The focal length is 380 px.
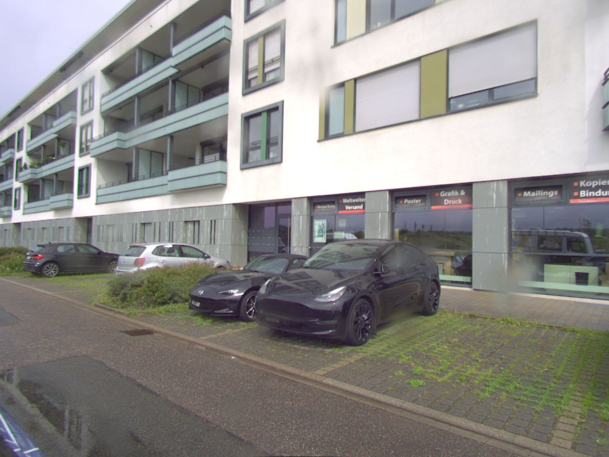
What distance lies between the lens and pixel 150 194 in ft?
79.3

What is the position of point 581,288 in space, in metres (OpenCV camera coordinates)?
(7.02, 1.48, 9.66)

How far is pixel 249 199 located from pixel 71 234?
2354 cm

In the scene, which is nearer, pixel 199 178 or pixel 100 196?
pixel 199 178

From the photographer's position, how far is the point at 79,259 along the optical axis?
53.0 feet

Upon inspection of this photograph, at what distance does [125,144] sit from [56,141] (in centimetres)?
1629

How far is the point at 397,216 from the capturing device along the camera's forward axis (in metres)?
13.1

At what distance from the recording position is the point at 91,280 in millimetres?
14549

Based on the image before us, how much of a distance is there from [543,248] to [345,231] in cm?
677

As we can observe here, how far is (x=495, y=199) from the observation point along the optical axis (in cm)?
1068

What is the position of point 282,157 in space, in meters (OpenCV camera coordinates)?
(-0.94, -2.96, 16.21)

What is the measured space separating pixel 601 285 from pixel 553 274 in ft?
3.29

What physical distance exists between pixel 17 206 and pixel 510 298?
53695 mm

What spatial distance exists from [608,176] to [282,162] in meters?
11.0

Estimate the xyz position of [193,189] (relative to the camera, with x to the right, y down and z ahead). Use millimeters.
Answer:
(-6026, -2073, 20667)

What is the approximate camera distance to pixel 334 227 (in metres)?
17.4

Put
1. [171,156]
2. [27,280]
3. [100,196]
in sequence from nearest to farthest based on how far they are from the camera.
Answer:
[27,280] < [171,156] < [100,196]

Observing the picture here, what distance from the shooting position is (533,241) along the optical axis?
12.1m

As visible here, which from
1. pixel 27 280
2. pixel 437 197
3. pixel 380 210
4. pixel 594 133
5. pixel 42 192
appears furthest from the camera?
pixel 42 192

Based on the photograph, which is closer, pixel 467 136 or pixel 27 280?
pixel 467 136

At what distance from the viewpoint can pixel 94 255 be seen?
1670 cm

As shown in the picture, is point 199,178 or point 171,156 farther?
point 171,156

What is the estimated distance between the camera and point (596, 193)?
370 inches
